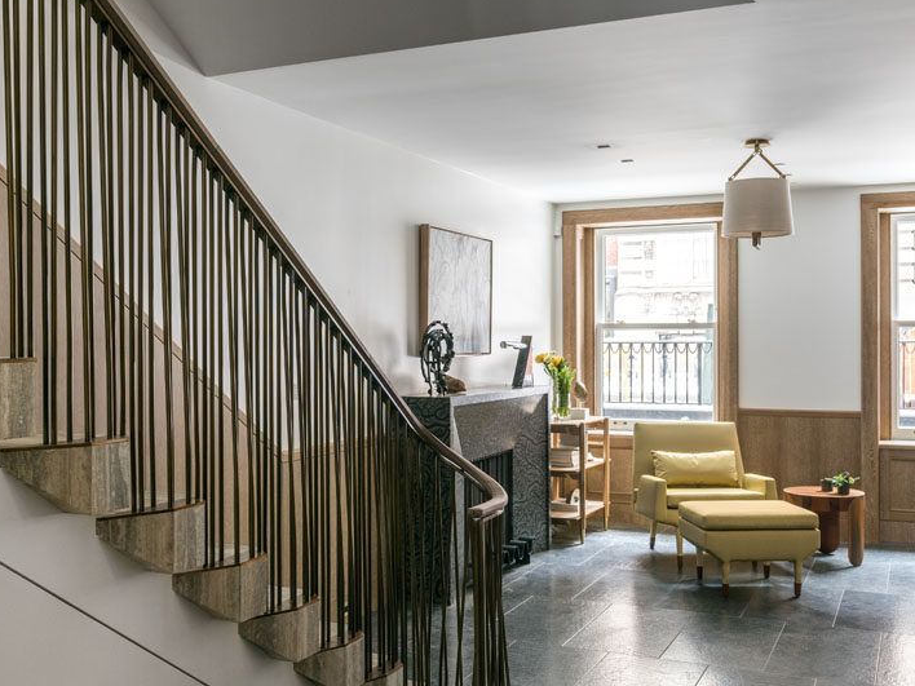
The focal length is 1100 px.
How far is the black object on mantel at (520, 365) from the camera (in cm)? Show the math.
Edges: (506, 340), (519, 388)
Actual size ≈ 36.3 cm
Size in the image = √((519 − 506)² + (388 − 340)²) = 50 px
Depth = focal length × actual size ÷ size in the image = 1100 × 36.3 ÷ 50 = 798.6 cm
